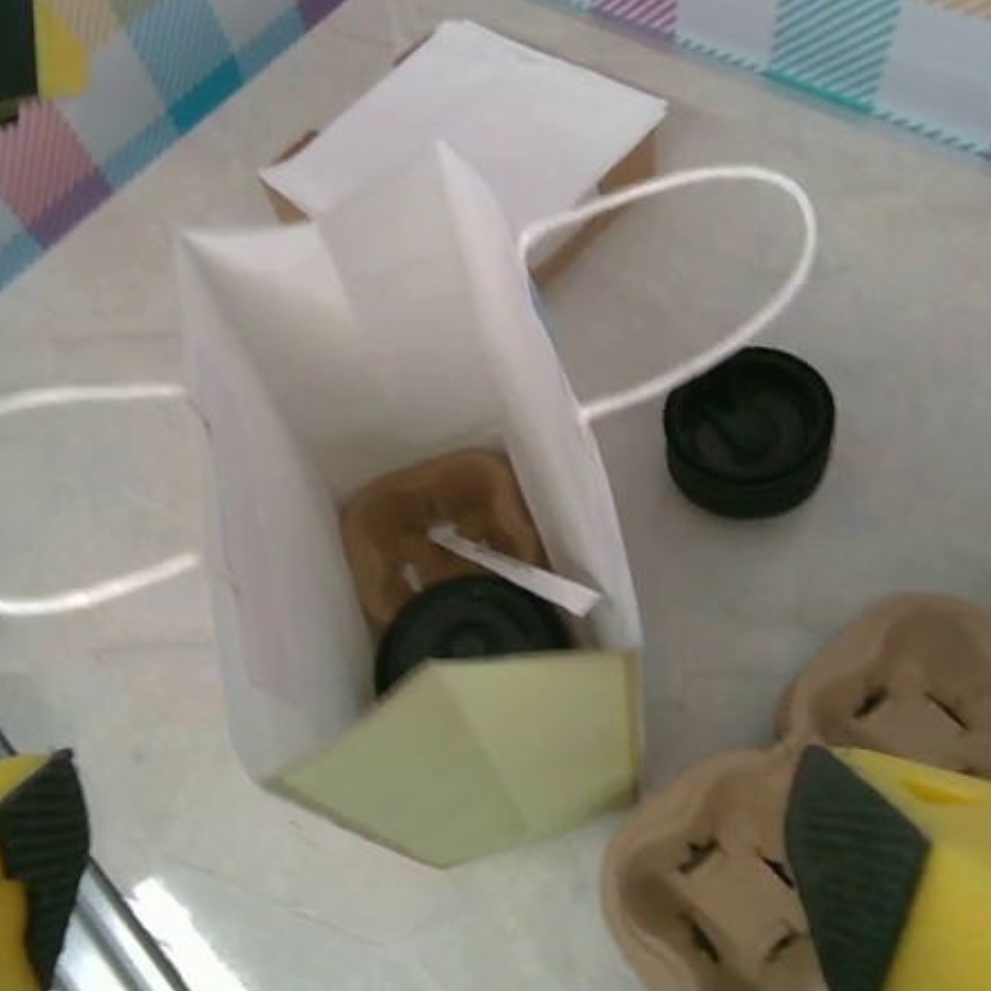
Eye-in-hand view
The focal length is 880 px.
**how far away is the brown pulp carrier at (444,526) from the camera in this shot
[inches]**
21.3 inches.

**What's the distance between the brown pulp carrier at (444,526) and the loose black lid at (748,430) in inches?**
7.3 inches.

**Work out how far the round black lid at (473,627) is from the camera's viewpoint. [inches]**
15.0 inches.

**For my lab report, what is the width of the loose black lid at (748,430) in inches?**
3.4 inches.

